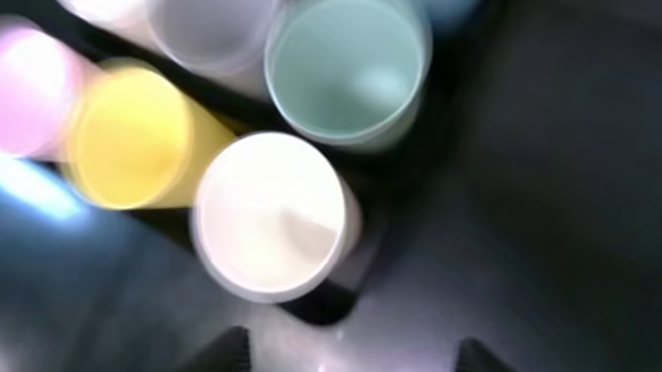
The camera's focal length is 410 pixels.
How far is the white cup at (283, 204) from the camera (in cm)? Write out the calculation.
Actual size ≈ 7.4 cm
Endpoints: (213, 275), (327, 161)
Size in the image = √((327 - 213)² + (275 - 161)²) = 161 px
Distance = focal length × actual size / size in the image = 410 × 7.4 / 161 = 18.8 cm
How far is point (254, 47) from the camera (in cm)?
19.9
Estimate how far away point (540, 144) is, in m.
0.25
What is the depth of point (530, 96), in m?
0.25
